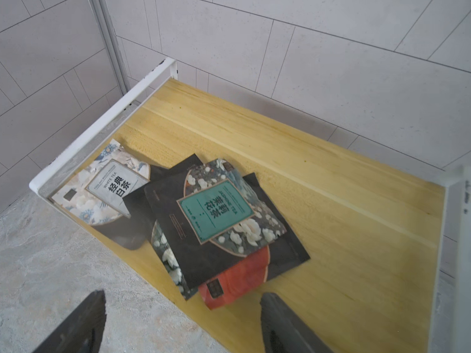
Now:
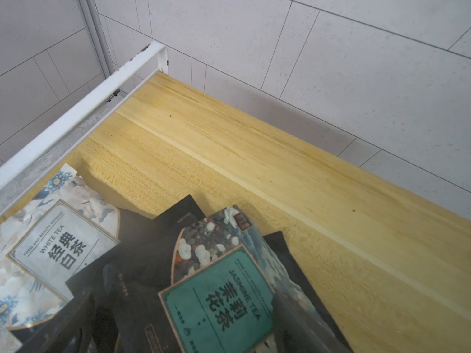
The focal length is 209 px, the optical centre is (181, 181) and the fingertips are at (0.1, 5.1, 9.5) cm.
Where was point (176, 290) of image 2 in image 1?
[187, 199]
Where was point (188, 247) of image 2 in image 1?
[193, 179]
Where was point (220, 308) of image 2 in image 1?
[213, 208]
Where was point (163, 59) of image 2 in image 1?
[174, 69]
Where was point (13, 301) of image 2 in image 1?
[91, 212]
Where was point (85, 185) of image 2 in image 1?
[126, 151]
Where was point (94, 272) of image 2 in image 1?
[137, 194]
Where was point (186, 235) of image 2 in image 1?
[192, 173]
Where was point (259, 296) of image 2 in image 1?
[236, 203]
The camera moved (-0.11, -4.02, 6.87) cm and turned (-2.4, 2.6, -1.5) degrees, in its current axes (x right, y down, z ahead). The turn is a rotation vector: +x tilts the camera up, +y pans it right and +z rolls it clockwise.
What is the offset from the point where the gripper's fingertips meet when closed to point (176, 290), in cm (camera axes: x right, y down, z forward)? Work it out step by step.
Match in image 1: (187, 199)
Lens distortion: small
Without the rotation = (187, 199) rotated by (2.4, -2.6, 1.5) degrees = (177, 190)
Parallax in y = 190 − 290 = -100 px
Pixels from centre = 190 − 181 = 9 px
Depth = (focal length × move down − pixels from centre × move ahead) / parallax = (209 × (-4.02) − 9 × 6.87) / (-100) = (-840.18 − 61.83) / (-100) = -902.01 / (-100) = 9.0 cm
Right of the camera ≈ -0.2 cm
Down from the camera ≈ 4.3 cm
From the fingertips = (right, down, depth) − fingertips = (-0.2, 4.3, 9.0) − (0.1, 5.1, 9.5) = (-0.3, -0.8, -0.5) cm
Would closing now pinch that exact spot? yes
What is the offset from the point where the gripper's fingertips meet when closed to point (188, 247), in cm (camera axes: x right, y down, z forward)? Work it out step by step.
Match in image 1: (193, 179)
Lens distortion: small
Without the rotation = (193, 179) rotated by (2.4, -2.6, 1.5) degrees = (184, 170)
Parallax in y = 170 − 247 = -77 px
Pixels from centre = 170 − 181 = -11 px
Depth = (focal length × move down − pixels from centre × move ahead) / parallax = (209 × (-4.02) − (-11) × 6.87) / (-77) = (-840.18 − (-75.57)) / (-77) = -764.61 / (-77) = 9.9 cm
Right of the camera ≈ 0.3 cm
Down from the camera ≈ 2.9 cm
From the fingertips = (right, down, depth) − fingertips = (0.3, 2.9, 9.9) − (0.1, 5.1, 9.5) = (0.2, -2.2, 0.4) cm
Would closing now pinch that exact spot? maybe
